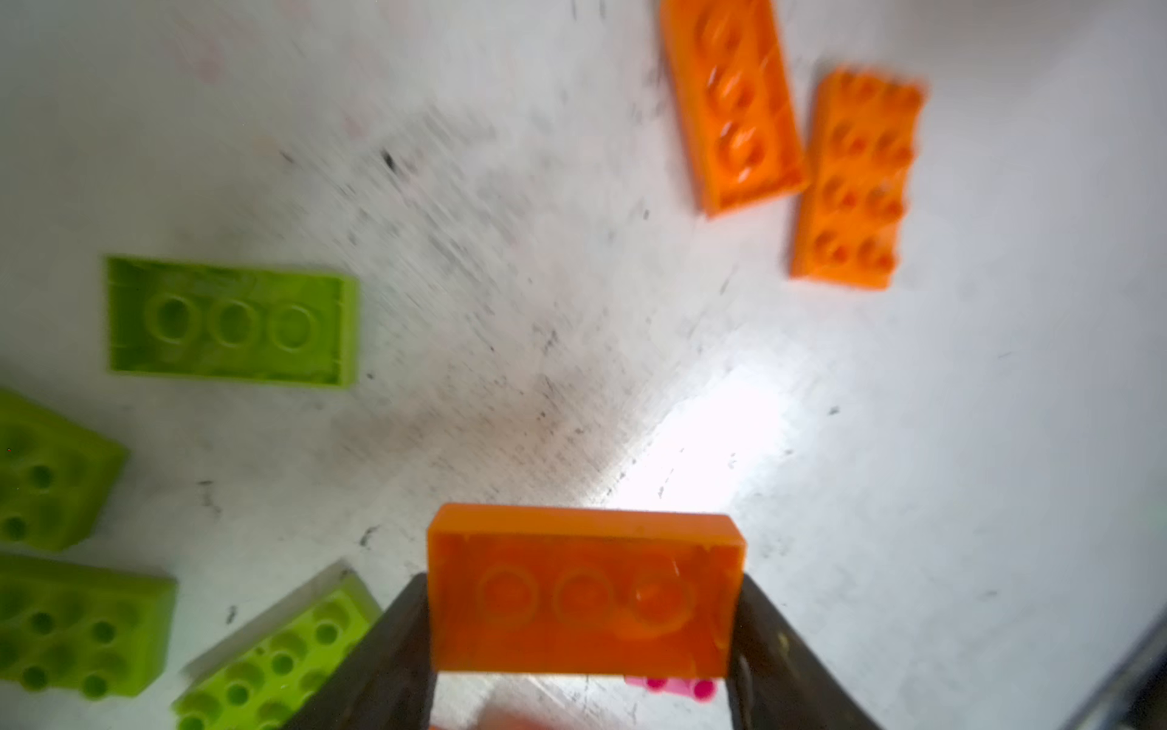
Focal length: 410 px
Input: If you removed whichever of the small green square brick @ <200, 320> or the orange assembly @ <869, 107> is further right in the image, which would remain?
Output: the small green square brick
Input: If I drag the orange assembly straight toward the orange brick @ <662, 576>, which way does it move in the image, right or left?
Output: left
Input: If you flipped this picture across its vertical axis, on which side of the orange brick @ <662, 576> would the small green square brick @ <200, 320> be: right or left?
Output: right
